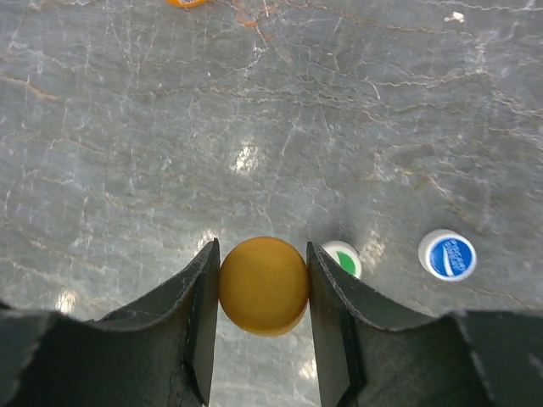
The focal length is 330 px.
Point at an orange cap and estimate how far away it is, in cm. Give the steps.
Pixel: (264, 297)
Endpoints: (263, 236), (263, 336)
Size in pixels = 336 - 236 = 100 px
Actual size ≈ 3.9 cm
Distance from the camera = focal length × actual size / size in pixels = 330 × 3.9 / 100 = 12.9 cm
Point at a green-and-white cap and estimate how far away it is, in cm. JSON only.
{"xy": [343, 257], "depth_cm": 21.7}
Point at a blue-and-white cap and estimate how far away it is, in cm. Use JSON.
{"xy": [447, 254], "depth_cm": 20.2}
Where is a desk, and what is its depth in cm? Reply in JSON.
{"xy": [254, 102], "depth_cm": 23.6}
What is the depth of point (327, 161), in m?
0.228
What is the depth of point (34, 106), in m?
0.272
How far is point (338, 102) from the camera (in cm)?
22.4
